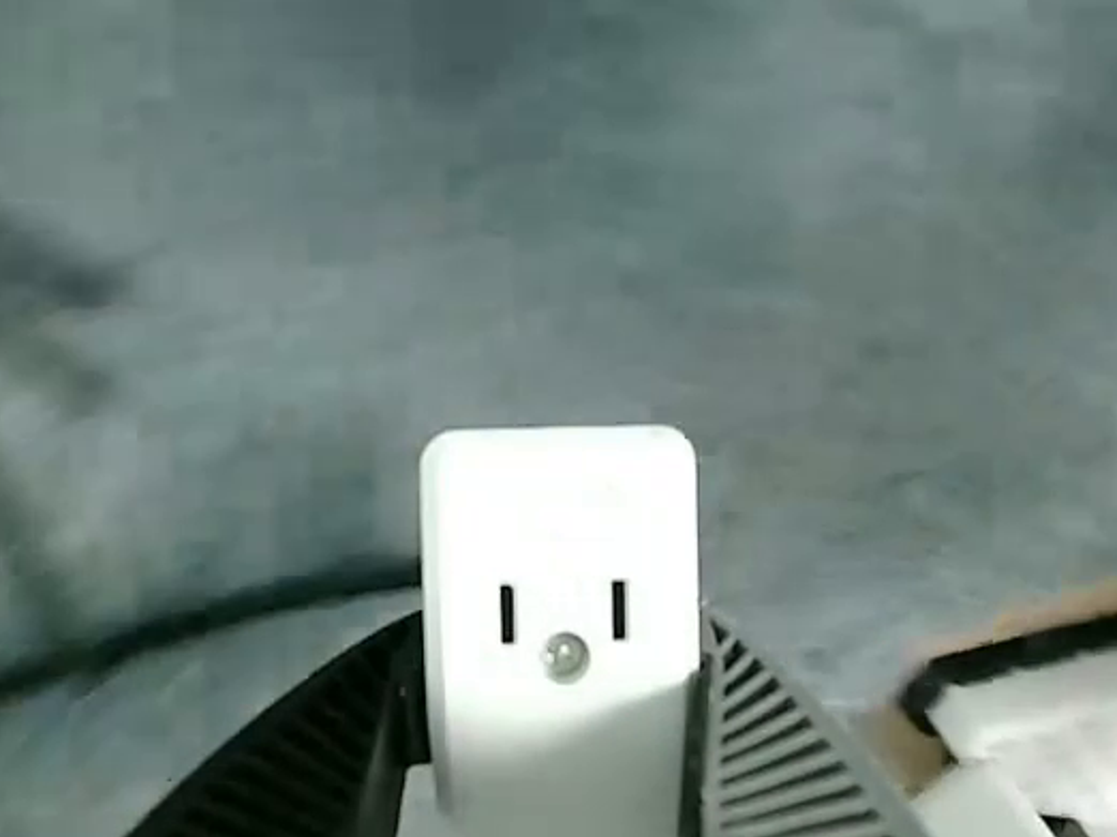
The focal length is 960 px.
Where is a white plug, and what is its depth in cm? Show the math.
Location: (559, 529)
Opposite edges: (428, 684), (689, 678)
Apparent span = √((689 − 428)² + (684 − 678)²) = 261 px
Real span ≈ 3.1 cm
Distance from the camera = focal length × real span / apparent span = 960 × 3.1 / 261 = 11.4 cm
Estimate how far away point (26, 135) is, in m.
0.143
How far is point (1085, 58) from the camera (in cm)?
15.4
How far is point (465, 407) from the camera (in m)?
0.174
